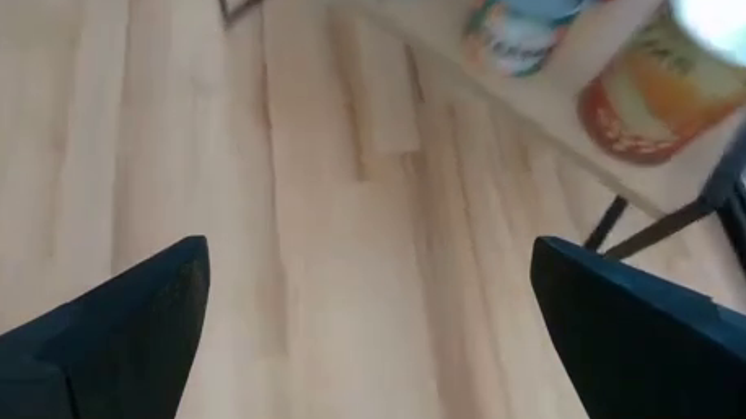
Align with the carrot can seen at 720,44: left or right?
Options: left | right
right

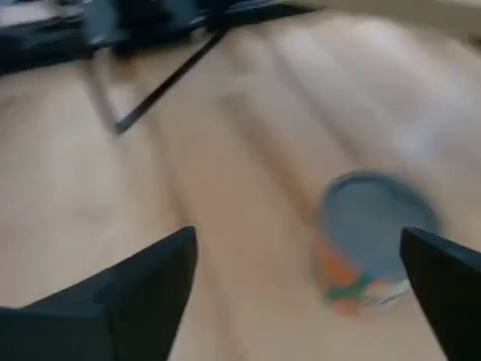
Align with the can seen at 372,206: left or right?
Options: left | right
right

